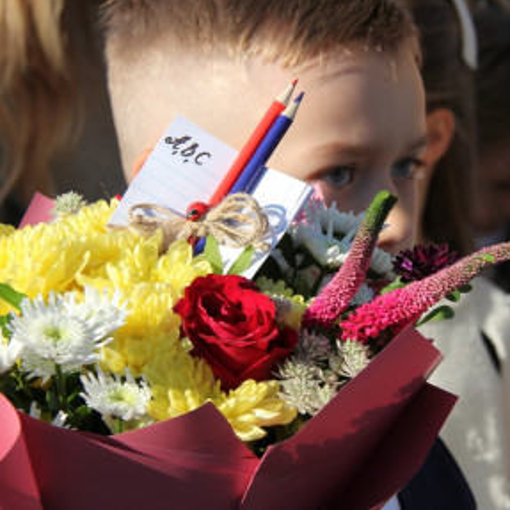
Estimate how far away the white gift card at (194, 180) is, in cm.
182.8
